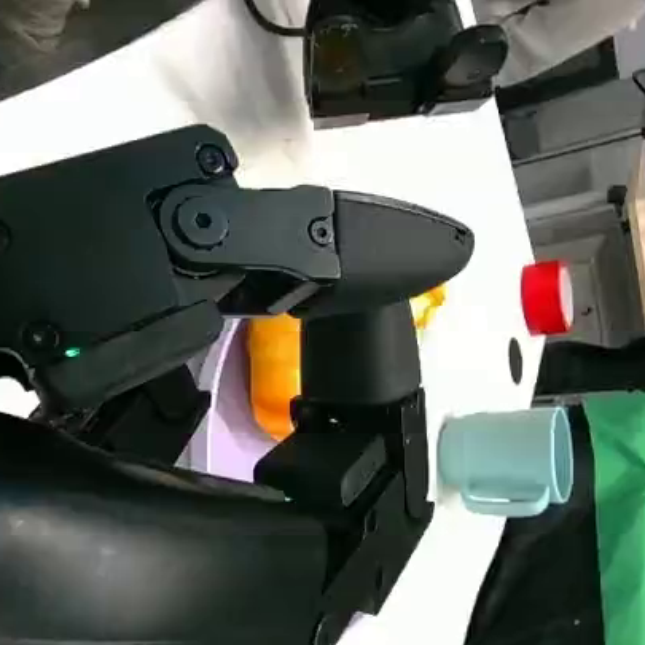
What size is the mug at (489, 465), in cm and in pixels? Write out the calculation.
Real span ≈ 11.2 cm
Endpoints: (438, 470), (572, 458)
Span in the image = sqrt((572 - 438)^2 + (470 - 458)^2) = 135 px
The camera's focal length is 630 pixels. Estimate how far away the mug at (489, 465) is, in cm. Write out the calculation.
Depth = focal length * real span / span in the image = 630 * 11.2 / 135 = 52.3 cm
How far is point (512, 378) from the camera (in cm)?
73.0
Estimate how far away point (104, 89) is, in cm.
23.5
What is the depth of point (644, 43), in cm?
258.2
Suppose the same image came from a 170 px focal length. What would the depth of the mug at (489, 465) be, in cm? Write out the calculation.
Depth = focal length * real span / span in the image = 170 * 11.2 / 135 = 14.1 cm
